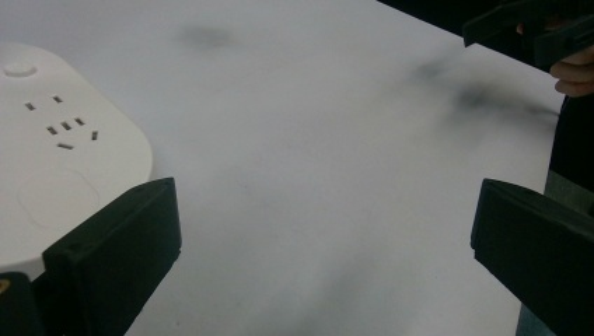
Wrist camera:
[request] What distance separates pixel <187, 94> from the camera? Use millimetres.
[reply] 247 millimetres or so.
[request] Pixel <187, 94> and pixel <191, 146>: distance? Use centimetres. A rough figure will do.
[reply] Somewhere around 6 centimetres.
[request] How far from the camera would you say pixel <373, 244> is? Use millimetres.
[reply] 185 millimetres, roughly.
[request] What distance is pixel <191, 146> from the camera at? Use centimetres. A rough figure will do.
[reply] Looks like 21 centimetres.
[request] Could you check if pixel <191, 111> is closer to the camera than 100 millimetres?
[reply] No.
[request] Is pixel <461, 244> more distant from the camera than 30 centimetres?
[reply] No.
